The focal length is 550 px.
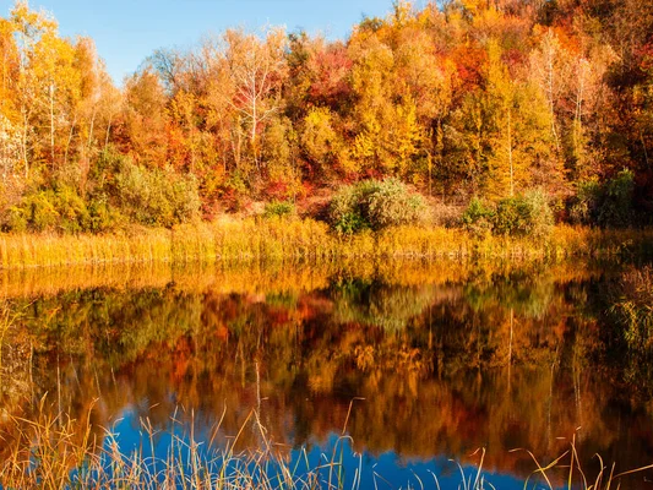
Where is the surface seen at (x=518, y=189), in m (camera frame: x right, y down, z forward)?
(10.88, -3.15, 31.11)

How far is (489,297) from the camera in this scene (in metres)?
15.9

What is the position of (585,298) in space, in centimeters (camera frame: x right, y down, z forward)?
(708, 146, 1502)

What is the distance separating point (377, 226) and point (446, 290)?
10369mm

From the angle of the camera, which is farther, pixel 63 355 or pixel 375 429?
pixel 63 355

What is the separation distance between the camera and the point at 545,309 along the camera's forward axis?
14.0m

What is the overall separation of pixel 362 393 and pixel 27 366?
18.8 feet

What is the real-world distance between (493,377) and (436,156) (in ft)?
92.8

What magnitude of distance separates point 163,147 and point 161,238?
43.6 ft

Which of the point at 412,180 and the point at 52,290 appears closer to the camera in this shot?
the point at 52,290

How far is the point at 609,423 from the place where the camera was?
6822mm

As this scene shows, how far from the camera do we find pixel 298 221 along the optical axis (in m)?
28.6

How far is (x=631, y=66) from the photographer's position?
37103 millimetres

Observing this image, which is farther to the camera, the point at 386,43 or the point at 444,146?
the point at 386,43

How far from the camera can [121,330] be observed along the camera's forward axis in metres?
12.7

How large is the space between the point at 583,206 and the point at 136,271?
21036 mm

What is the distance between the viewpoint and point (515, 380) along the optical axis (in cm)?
868

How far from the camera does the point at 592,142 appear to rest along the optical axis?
3394 centimetres

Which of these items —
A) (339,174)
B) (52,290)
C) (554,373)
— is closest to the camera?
(554,373)

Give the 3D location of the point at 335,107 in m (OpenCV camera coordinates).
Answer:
(0.64, -10.17, 40.87)

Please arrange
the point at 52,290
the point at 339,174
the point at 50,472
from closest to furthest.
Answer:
the point at 50,472
the point at 52,290
the point at 339,174

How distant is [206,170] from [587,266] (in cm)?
2425

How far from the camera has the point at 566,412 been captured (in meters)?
7.22
